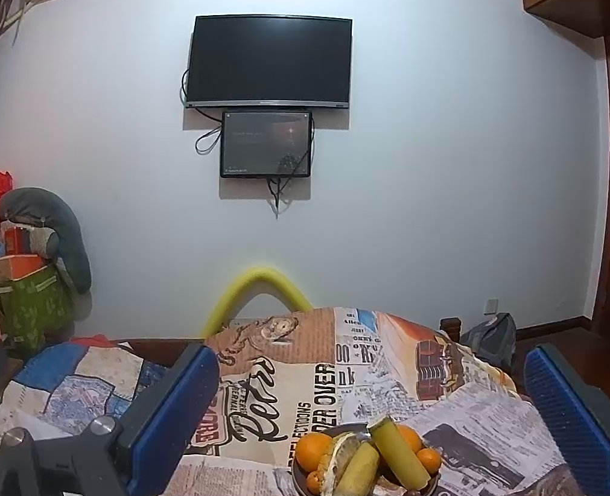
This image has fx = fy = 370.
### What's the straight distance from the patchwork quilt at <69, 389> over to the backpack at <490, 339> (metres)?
~1.71 m.

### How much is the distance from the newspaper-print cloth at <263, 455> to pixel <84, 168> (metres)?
~1.62 m.

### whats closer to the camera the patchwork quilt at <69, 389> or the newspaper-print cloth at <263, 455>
The newspaper-print cloth.

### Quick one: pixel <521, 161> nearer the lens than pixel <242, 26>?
Nope.

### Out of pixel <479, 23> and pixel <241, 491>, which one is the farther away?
Pixel <479, 23>.

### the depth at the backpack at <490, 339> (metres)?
~1.56 m.

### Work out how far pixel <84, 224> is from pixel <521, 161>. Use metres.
~2.31 m.

